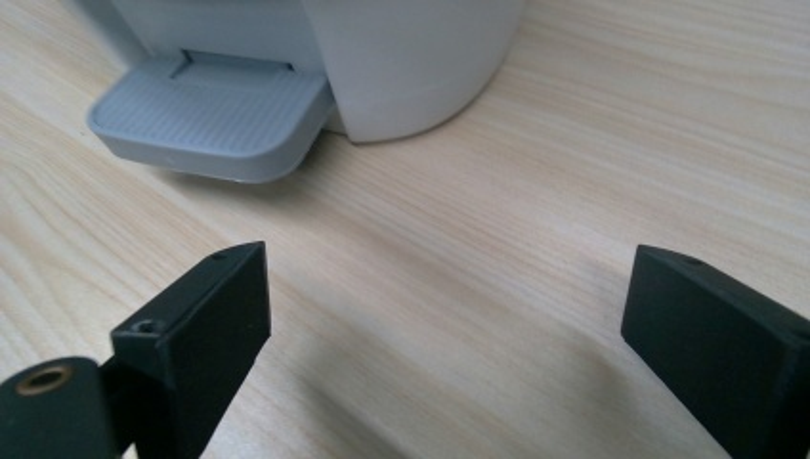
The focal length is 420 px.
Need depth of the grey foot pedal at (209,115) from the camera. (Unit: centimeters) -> 11.7
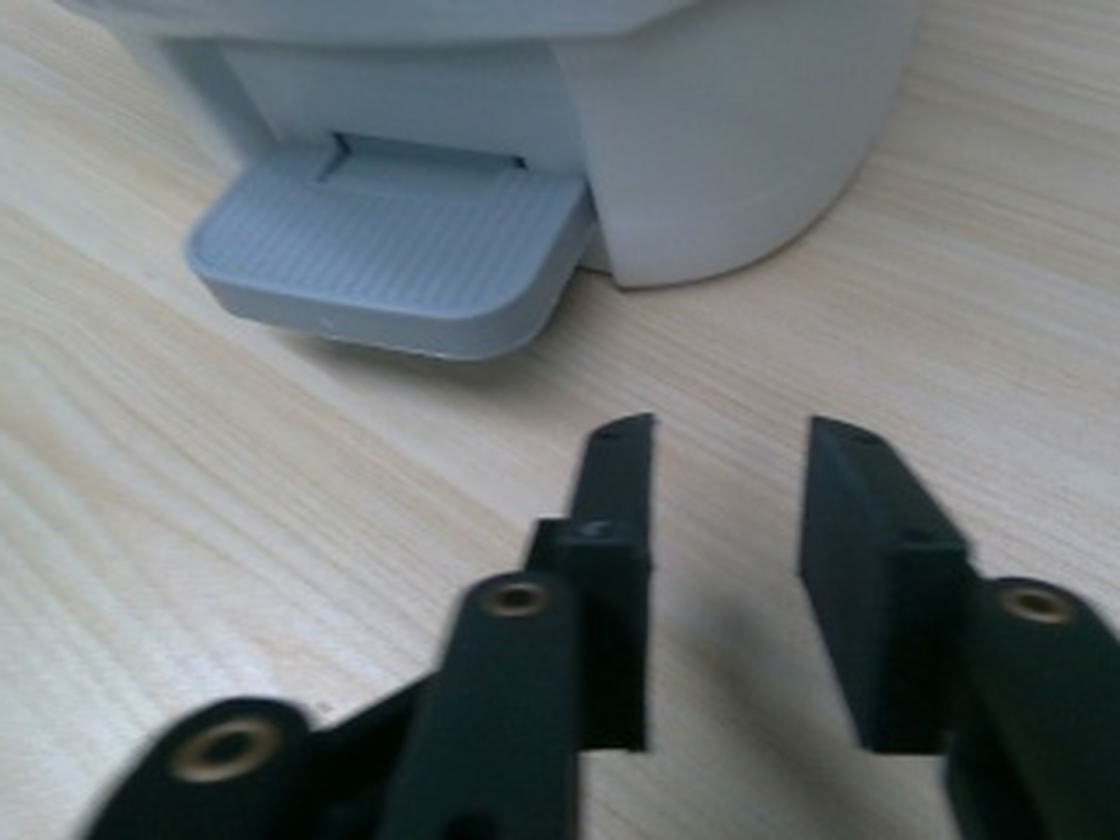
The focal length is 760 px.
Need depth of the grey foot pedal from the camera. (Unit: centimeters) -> 12.8
